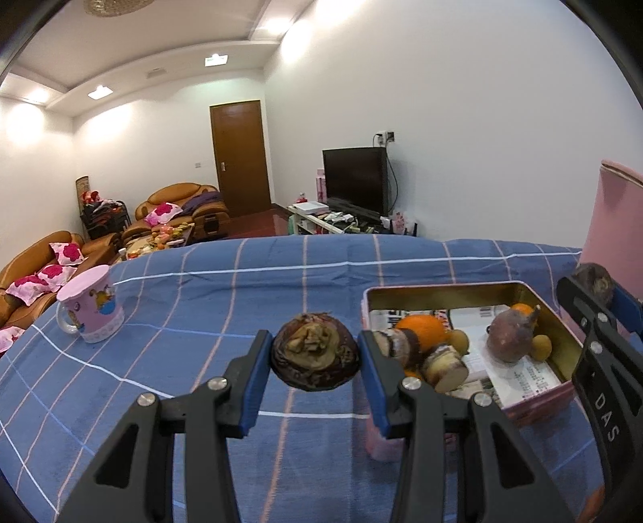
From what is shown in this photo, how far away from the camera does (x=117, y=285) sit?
345mm

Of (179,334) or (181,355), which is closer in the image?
(181,355)

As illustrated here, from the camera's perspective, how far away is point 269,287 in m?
0.290

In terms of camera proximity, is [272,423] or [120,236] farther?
[120,236]

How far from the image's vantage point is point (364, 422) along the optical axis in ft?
0.507

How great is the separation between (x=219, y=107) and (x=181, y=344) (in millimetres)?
4454

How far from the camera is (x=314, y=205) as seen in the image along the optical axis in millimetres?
2158

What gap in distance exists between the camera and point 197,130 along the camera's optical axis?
3274mm

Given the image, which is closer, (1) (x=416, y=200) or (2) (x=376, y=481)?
(2) (x=376, y=481)

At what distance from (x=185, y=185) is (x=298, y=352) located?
13.338 feet

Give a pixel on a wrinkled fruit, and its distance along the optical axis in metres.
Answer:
(316, 356), 0.100 metres

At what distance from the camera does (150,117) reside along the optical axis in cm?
278.7

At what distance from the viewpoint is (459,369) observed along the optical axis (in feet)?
0.494

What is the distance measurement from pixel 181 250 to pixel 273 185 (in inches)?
163.45

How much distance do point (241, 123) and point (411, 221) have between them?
3.631m

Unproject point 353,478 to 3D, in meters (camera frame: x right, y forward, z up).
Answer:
(0.025, 0.115, -0.129)

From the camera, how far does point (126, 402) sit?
0.523ft

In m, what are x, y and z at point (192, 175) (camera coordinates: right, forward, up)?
(-2.039, 3.530, 1.673)
